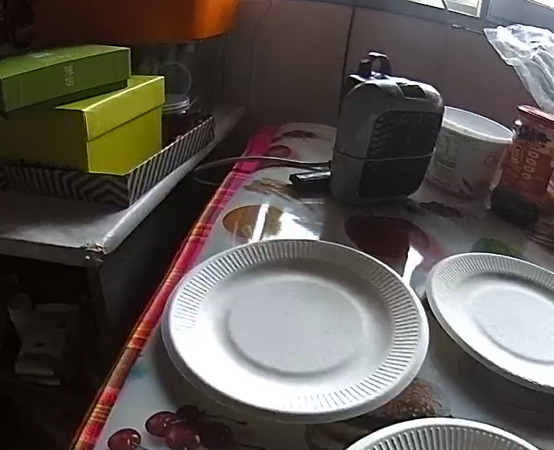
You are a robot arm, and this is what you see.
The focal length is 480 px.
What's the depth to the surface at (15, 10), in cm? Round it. 67 cm
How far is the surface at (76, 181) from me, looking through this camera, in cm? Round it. 47 cm
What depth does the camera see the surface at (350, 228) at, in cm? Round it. 45 cm
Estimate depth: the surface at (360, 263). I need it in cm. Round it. 37 cm
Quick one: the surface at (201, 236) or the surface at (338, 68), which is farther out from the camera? the surface at (338, 68)
